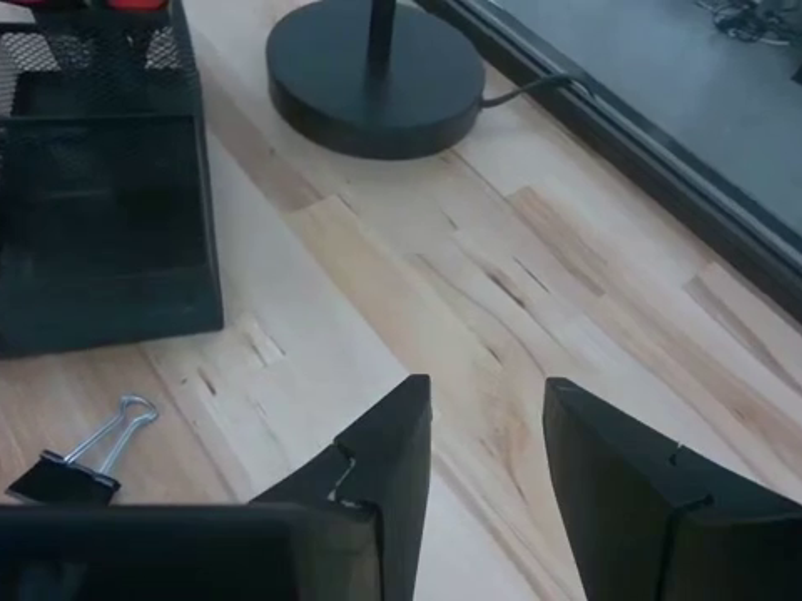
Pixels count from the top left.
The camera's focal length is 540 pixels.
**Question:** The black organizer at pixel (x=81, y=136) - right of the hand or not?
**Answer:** No.

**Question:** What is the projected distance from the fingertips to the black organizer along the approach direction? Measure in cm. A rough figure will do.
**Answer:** About 19 centimetres.

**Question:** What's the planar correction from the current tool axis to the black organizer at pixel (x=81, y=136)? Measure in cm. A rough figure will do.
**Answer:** Left: 19 centimetres / up: 4 centimetres.

